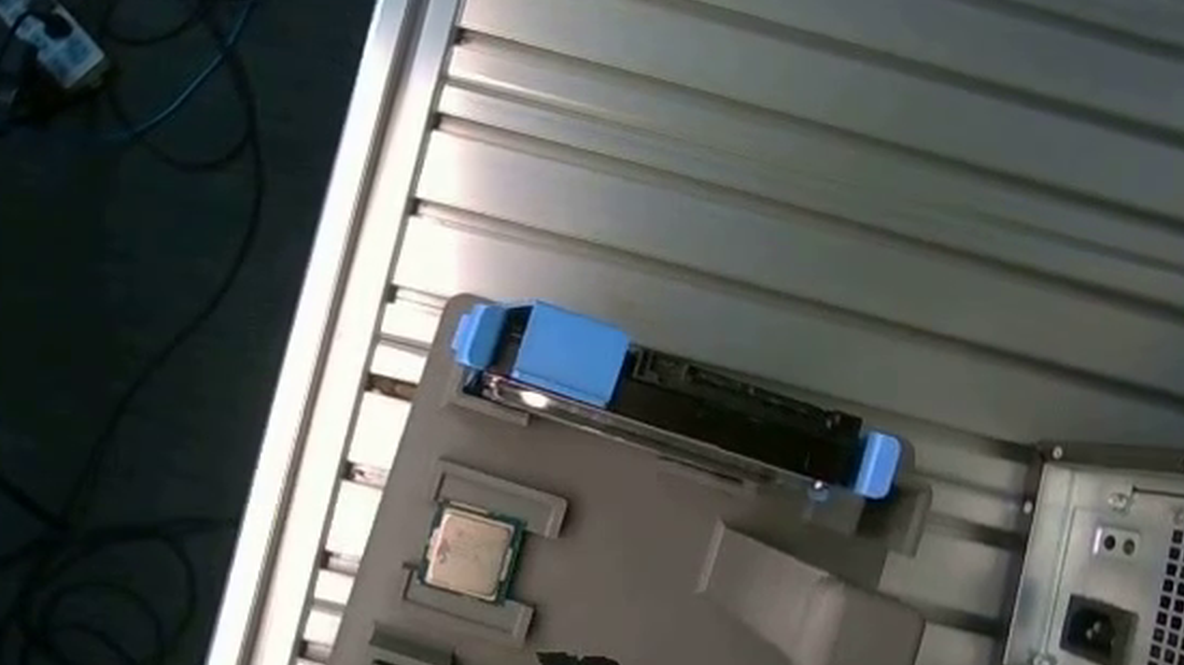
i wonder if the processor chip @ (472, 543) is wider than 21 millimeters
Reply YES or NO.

YES.

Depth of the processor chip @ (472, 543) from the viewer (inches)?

13.8 inches.

